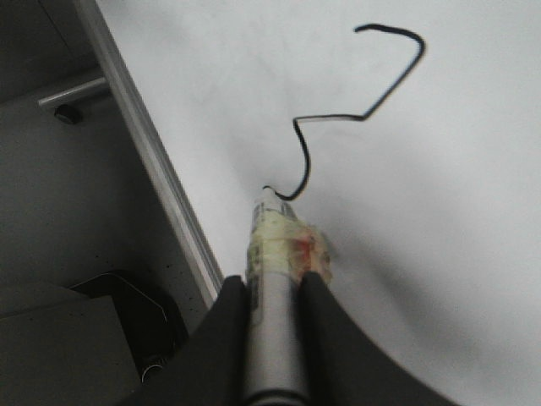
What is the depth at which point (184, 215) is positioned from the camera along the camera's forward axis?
0.242 metres

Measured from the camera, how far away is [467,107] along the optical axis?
0.145 metres

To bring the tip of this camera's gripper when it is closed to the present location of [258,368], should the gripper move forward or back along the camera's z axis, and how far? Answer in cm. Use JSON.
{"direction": "back", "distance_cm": 3.4}

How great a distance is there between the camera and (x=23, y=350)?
59.2 cm

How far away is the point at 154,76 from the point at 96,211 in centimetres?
101.2

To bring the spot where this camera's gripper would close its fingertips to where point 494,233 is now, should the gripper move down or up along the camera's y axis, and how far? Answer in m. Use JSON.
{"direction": "up", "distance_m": 0.018}

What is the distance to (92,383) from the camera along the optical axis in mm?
664

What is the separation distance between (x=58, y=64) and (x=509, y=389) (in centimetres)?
135.9

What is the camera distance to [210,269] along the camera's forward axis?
0.229 m

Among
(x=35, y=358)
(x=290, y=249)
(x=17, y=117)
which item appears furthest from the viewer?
(x=17, y=117)

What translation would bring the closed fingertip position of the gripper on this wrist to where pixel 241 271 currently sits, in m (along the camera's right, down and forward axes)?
(-0.018, 0.010, 0.103)

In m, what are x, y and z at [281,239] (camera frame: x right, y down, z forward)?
(0.002, 0.014, 0.126)

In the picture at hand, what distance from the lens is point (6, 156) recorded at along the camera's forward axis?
1216 mm

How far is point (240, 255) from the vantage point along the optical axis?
0.723ft

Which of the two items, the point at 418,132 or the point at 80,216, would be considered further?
the point at 80,216

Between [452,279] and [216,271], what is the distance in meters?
0.123

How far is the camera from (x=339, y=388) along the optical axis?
64 mm

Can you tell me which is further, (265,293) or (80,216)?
(80,216)

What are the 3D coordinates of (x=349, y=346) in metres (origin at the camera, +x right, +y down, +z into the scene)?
(0.014, 0.028, 0.078)

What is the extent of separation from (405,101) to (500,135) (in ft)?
0.117

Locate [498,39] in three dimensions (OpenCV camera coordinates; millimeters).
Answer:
(74, -51, 137)

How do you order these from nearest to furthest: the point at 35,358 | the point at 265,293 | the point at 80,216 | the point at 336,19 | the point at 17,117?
the point at 265,293 → the point at 336,19 → the point at 35,358 → the point at 80,216 → the point at 17,117

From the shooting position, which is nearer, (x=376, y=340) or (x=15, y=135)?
(x=376, y=340)

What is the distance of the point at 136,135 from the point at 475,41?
198mm

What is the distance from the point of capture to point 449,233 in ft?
0.499

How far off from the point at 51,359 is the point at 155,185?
51.9 centimetres

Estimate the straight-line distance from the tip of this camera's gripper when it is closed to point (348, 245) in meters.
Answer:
0.070
